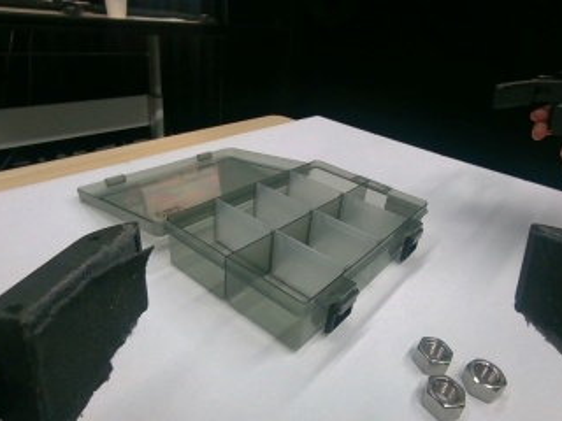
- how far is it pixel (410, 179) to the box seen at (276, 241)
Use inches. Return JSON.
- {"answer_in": 11.4}
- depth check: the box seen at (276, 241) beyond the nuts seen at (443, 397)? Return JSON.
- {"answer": true}
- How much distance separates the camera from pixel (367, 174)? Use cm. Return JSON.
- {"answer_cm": 50.3}
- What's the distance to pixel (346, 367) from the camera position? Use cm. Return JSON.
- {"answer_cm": 23.2}
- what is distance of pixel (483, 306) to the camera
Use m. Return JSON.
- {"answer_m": 0.295}
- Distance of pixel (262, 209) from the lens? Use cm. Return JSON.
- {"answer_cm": 35.2}
